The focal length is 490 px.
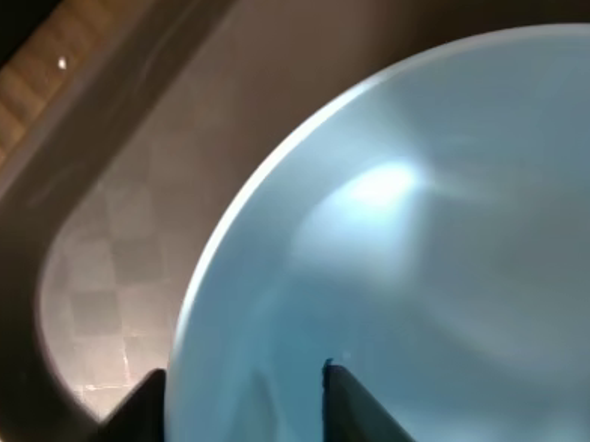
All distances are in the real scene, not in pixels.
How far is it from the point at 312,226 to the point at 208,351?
0.116 ft

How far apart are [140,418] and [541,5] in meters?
0.13

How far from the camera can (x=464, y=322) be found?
0.378 feet

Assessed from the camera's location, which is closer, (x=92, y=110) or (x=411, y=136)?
(x=411, y=136)

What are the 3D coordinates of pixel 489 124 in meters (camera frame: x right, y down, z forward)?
(0.036, -0.018, 0.097)

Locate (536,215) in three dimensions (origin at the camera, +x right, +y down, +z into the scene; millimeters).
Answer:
(51, -1, 110)

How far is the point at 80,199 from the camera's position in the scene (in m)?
0.12

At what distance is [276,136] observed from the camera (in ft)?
0.41

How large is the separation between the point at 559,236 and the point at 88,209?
0.11 m

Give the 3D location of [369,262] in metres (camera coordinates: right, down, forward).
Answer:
(0.016, 0.009, 0.111)

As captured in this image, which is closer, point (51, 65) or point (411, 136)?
point (411, 136)

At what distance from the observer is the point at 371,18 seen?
126 millimetres

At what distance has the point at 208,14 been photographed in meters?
0.12

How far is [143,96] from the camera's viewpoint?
0.12 meters

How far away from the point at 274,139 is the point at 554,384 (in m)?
0.09

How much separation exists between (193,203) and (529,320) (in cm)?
8.2

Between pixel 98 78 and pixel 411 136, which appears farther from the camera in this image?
pixel 98 78

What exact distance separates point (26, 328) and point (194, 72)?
78 millimetres

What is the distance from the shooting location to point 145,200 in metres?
0.12

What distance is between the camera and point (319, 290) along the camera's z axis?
10.9 centimetres

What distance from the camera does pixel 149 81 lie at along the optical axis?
12.1 cm
